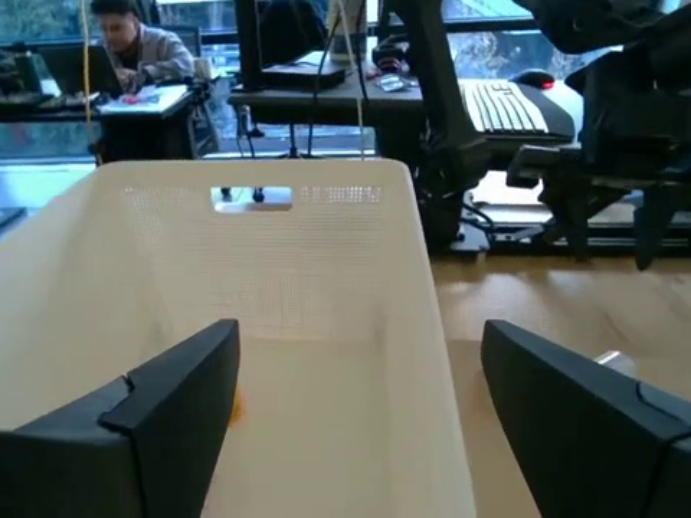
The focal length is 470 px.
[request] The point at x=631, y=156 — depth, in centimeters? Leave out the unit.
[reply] 43
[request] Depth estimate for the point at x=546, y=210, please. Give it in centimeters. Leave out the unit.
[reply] 79
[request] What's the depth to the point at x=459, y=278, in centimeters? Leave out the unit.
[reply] 66
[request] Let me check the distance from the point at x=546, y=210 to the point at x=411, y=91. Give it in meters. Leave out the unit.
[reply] 0.37
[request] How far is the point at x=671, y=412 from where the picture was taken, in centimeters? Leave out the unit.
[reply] 7
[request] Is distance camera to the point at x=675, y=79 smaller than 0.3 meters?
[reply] No
